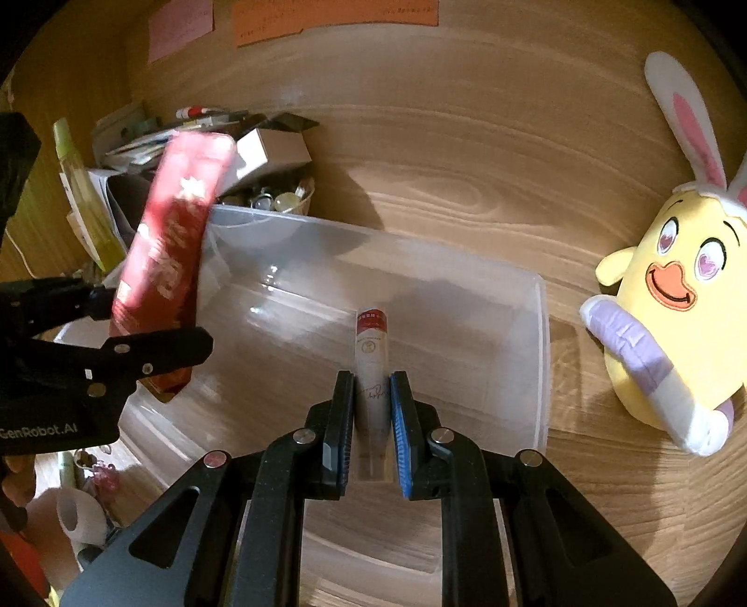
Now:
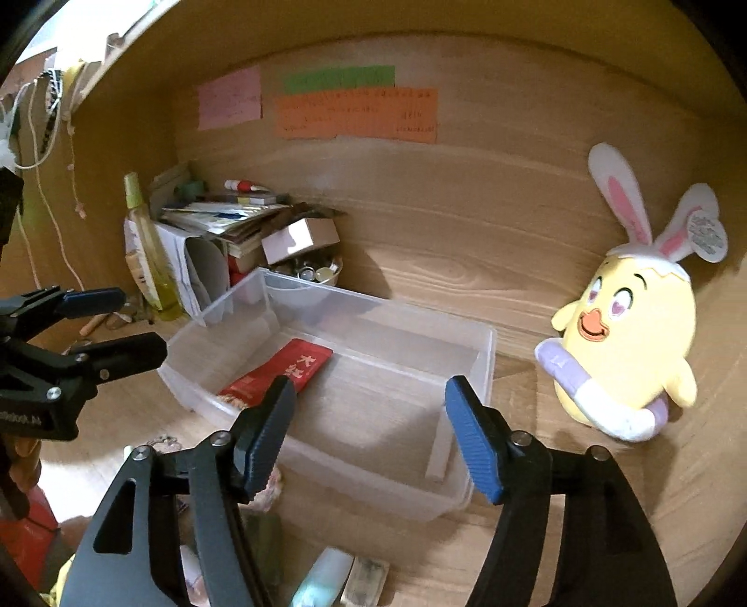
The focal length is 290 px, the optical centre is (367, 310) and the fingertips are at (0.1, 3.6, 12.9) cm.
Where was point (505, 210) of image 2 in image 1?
[537, 114]
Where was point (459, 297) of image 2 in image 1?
[473, 231]
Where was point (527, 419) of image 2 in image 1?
[571, 409]
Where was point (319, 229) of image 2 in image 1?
[277, 144]
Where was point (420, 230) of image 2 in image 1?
[420, 139]
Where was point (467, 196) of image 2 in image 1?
[484, 94]
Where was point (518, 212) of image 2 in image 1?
[555, 119]
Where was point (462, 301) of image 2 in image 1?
[477, 238]
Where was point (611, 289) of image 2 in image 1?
[695, 238]
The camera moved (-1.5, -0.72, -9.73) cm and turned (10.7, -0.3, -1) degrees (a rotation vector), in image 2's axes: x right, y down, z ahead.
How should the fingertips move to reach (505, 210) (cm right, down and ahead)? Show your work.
Match in image 1: (537, 114)
Lens distortion: too large to triangulate
Estimated depth ≈ 27.7 cm
Right of the camera ≈ 15.0 cm
Down from the camera ≈ -11.0 cm
Offset = (right, down, depth) - fingertips = (15.0, -11.0, 27.7) - (0.1, 3.6, 12.9) = (14.9, -14.6, 14.8) cm
Would closing now pinch that exact spot? no
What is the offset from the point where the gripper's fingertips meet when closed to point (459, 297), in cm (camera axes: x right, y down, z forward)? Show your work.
Match in image 1: (473, 231)
Lens distortion: too large to triangulate
Estimated depth ≈ 35.8 cm
Right of the camera ≈ 11.7 cm
Down from the camera ≈ -1.7 cm
Offset = (right, down, depth) - fingertips = (11.7, -1.7, 35.8) - (0.1, 3.6, 12.9) = (11.6, -5.3, 22.9) cm
Would closing now pinch that exact spot? no
